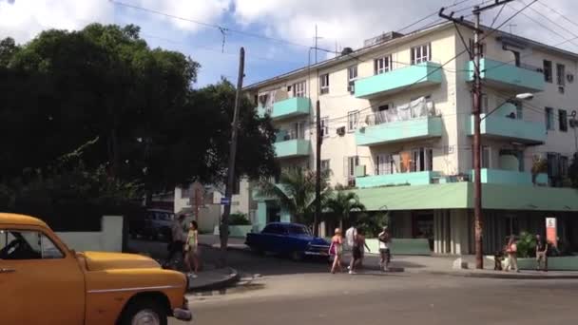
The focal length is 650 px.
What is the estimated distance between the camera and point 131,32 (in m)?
26.8

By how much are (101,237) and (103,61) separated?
22.0 ft

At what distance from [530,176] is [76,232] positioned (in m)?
27.4

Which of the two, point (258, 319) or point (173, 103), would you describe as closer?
point (258, 319)

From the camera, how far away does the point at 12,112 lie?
2181 cm

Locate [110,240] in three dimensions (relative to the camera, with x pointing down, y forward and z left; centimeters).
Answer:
(238, 1967, 542)

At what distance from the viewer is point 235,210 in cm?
5488

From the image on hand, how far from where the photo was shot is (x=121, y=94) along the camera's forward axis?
74.7 feet

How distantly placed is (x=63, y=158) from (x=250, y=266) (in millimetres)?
7947

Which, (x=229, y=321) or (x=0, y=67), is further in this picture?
(x=0, y=67)

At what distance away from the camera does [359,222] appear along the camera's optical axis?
34.7m

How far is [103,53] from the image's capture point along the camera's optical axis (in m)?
23.0

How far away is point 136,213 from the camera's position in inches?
844

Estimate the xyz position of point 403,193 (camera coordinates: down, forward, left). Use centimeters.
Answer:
(173, 3628, -642)

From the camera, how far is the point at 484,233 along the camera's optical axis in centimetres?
3666

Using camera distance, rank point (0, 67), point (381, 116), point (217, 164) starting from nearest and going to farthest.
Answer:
1. point (0, 67)
2. point (217, 164)
3. point (381, 116)

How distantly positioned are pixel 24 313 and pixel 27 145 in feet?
56.5

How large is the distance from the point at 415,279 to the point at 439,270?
458 centimetres

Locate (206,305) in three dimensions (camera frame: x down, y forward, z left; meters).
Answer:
(3.00, 13.57, 1.72)

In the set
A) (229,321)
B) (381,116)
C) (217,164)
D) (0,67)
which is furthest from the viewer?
(381,116)

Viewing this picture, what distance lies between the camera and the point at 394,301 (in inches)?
555

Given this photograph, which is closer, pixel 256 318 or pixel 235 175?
pixel 256 318

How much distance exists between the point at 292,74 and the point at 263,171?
68.8ft
